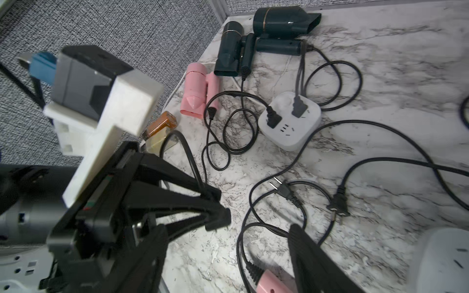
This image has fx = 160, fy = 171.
If the image centre were the origin and the x-axis pointed right, would the black plug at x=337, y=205's x value be positive or negative? Answer in JSON.
Answer: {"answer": "positive"}
Scanning the photo bottom row first and moving up, which gets encountered later, the white power strip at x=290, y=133 or the black plug? Answer in JSON.
Answer: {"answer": "the white power strip"}
To put the black plug dead centre, is aiming the camera a bit more to the left the correct fix? Answer in JSON.
Answer: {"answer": "no"}
